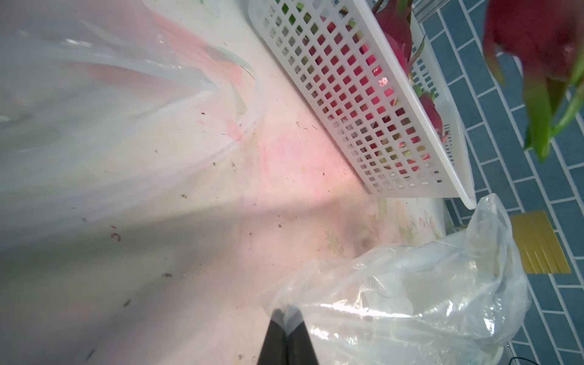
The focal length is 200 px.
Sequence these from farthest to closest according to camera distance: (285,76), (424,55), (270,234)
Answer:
(424,55)
(285,76)
(270,234)

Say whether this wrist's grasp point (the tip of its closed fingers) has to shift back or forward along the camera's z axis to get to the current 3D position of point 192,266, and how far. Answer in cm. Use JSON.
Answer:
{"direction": "forward", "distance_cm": 3.6}

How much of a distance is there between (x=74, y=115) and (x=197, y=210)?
3.21 inches

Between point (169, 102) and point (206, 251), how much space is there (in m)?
0.10

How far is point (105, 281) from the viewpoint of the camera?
0.10 m

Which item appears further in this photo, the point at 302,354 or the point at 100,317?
the point at 100,317

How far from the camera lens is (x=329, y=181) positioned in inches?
9.82

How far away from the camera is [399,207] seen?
0.35 meters

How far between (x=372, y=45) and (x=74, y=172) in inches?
8.64

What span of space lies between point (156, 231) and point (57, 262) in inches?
1.63

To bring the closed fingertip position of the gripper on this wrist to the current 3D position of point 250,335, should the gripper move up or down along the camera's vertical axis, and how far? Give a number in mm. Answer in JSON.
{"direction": "down", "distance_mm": 41}

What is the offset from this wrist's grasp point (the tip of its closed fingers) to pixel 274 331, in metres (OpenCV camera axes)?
(-0.004, -0.003, -0.019)

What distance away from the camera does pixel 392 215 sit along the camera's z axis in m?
0.33

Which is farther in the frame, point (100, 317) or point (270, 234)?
point (270, 234)

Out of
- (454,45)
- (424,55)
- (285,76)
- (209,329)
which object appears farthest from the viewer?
(454,45)

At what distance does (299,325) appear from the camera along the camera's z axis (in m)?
0.08

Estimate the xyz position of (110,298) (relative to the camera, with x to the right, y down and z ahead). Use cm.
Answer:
(-8.9, 4.9, 10.4)

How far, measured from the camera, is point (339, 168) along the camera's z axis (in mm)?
271

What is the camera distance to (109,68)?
0.13 m

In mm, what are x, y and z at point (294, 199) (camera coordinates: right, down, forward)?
(9, 4, 204)

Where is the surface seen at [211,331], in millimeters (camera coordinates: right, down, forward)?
(-47, 80, 129)

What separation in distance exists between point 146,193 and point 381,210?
11.74 inches

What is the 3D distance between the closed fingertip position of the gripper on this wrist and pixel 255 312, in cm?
6.6

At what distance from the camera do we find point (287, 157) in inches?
8.46

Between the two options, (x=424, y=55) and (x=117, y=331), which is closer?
(x=117, y=331)

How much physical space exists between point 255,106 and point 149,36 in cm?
9.3

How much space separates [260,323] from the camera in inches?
5.90
